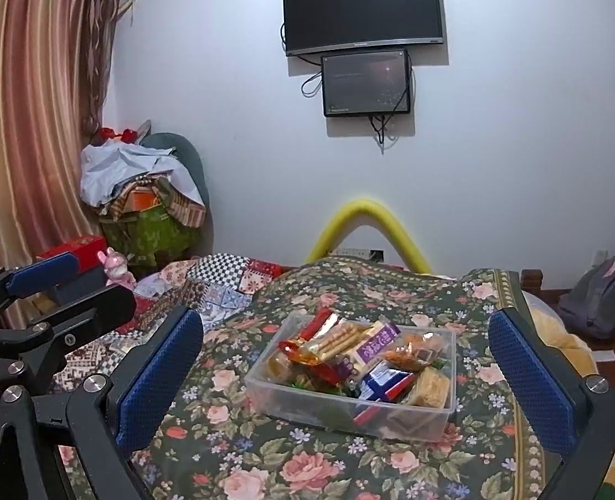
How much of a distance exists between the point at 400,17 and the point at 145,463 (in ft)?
5.363

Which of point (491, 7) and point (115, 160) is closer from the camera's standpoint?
point (491, 7)

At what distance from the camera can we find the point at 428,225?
61.82 inches

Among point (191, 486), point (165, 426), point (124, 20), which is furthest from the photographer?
point (124, 20)

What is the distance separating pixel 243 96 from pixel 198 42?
470 millimetres

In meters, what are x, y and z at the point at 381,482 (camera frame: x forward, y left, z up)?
(0.313, -0.073, -0.262)

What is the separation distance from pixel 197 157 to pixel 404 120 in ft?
3.712

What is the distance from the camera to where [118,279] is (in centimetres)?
110.2

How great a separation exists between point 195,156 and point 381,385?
172.8 centimetres

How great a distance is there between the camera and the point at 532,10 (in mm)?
995

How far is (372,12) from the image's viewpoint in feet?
3.976

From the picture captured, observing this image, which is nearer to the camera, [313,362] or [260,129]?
[313,362]

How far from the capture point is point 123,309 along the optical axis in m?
0.153

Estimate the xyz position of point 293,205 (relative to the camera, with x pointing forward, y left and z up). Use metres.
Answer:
(1.772, 0.073, 0.229)

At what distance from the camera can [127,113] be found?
1962 millimetres

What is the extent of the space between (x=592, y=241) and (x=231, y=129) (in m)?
2.003

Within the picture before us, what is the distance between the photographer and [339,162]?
1607 mm

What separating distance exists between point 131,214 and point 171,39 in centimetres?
108.0

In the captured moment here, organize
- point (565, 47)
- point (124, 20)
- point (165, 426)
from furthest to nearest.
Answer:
1. point (124, 20)
2. point (565, 47)
3. point (165, 426)

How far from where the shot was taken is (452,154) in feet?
4.606

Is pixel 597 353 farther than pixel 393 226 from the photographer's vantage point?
No

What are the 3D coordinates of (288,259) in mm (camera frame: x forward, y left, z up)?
(1901, 108, -53)

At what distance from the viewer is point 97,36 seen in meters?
1.578
